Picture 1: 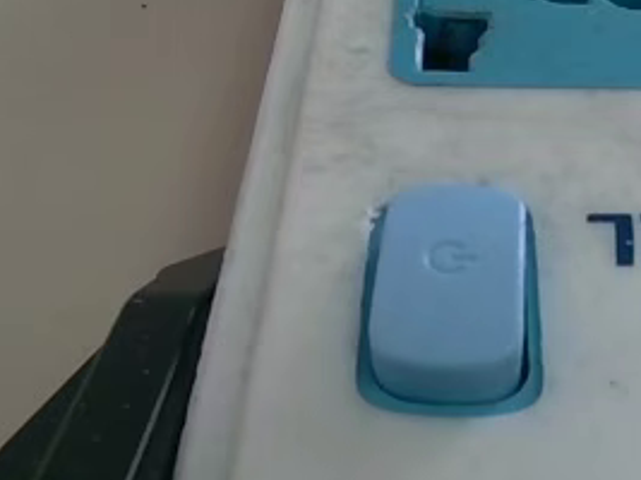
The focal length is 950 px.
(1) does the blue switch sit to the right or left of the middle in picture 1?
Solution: right
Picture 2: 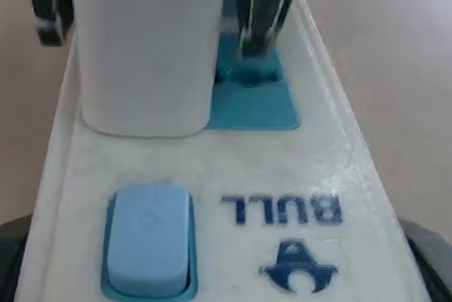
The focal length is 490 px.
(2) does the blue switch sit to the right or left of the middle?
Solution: left
